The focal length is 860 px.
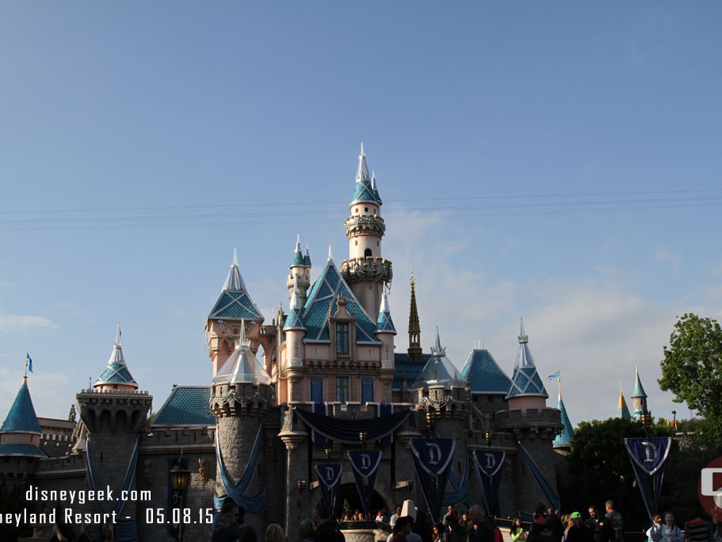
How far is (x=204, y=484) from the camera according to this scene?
4156 centimetres

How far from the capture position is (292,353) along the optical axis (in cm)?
4753

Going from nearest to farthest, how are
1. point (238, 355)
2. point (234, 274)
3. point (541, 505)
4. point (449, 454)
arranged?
1. point (541, 505)
2. point (449, 454)
3. point (238, 355)
4. point (234, 274)

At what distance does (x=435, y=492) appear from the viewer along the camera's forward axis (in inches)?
1437

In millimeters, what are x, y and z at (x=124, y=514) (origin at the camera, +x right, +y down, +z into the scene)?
(-11245, 11550, 40870)

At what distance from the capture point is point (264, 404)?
41.9 m

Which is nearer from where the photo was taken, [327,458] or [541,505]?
[541,505]

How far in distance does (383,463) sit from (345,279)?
17482 mm

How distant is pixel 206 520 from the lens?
40714mm

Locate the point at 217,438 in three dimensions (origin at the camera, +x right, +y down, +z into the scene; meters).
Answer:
(-6.94, 8.10, 41.65)

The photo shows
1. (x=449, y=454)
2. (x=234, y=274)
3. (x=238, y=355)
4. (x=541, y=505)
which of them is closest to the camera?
(x=541, y=505)

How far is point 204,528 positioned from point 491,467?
1400 centimetres

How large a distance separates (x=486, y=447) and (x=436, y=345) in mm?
6800

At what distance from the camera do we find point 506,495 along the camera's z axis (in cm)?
4628

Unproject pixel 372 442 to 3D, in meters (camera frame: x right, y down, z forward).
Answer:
(0.53, 8.23, 41.31)

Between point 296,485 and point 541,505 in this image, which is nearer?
point 541,505

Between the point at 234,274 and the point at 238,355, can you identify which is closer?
the point at 238,355

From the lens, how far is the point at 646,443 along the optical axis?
26650 mm

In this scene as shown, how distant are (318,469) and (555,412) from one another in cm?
1644

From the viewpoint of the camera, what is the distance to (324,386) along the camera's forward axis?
47736mm

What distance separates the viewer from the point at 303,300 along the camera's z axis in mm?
55687

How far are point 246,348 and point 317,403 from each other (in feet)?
17.9

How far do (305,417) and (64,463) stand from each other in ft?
43.4
